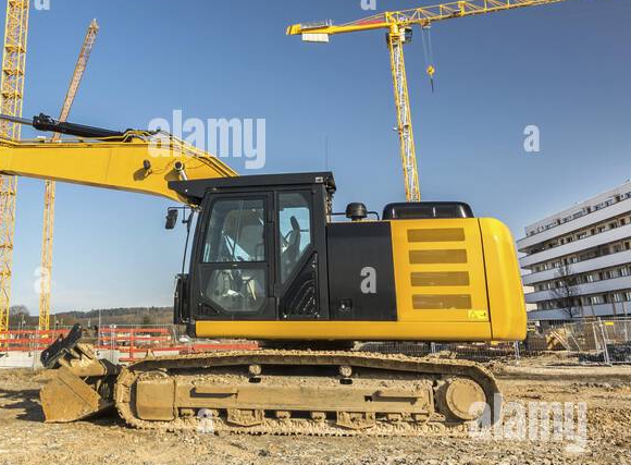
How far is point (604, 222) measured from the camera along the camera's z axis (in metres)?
83.0

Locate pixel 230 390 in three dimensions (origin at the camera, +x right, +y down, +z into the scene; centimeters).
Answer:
(-124, 214, 799)

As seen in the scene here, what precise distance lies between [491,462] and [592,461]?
116 centimetres

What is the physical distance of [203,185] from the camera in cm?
835

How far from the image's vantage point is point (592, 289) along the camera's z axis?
8587cm

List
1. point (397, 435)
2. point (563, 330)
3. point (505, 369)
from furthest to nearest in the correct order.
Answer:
point (563, 330)
point (505, 369)
point (397, 435)

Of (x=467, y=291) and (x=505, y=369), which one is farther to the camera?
(x=505, y=369)

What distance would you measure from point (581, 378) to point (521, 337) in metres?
14.5

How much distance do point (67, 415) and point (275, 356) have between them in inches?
135

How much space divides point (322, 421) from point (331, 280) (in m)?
1.87

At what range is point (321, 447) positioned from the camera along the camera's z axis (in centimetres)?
730

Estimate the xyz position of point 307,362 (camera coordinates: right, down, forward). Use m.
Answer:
(-0.20, 1.74, 8.10)

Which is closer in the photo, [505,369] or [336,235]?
[336,235]

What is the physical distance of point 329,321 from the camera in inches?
318

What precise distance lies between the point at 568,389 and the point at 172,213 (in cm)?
1278

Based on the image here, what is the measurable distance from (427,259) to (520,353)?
25238mm

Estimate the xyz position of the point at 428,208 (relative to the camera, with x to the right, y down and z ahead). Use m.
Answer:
(1.53, -0.38, 8.90)

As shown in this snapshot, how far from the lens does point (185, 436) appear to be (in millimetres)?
7790

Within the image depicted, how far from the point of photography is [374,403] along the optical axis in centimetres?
808

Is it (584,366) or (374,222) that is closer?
(374,222)

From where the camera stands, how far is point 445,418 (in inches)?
325

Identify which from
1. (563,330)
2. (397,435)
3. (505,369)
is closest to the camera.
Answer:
(397,435)

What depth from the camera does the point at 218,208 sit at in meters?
8.23
